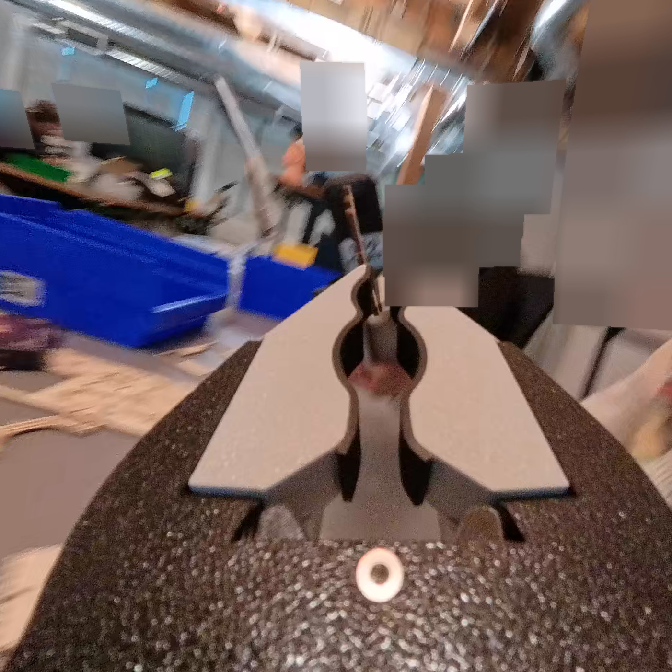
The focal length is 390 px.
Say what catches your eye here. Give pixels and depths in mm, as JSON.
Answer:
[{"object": "blue bin", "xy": [72, 263], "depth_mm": 428}, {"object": "wooden sheets", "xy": [86, 392], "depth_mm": 345}, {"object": "grey table", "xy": [47, 522], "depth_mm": 225}]

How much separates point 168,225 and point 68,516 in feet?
13.830

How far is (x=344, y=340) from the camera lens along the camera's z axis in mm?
98

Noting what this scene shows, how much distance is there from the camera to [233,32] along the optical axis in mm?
4795

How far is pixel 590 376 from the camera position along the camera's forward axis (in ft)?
3.179

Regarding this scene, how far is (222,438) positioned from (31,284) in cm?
47.5

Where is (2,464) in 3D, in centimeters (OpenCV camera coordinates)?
(-18.8, 7.2, 25.5)

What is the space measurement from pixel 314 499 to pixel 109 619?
3.1 centimetres

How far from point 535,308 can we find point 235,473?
1.348 meters

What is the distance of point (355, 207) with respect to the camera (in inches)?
12.01

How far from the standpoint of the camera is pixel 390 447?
0.393m

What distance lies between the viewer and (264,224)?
116.9 centimetres

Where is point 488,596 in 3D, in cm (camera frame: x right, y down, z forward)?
(1.9, 3.2, 4.9)

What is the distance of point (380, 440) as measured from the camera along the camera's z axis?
0.399 m

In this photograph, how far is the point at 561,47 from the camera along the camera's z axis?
2404 millimetres
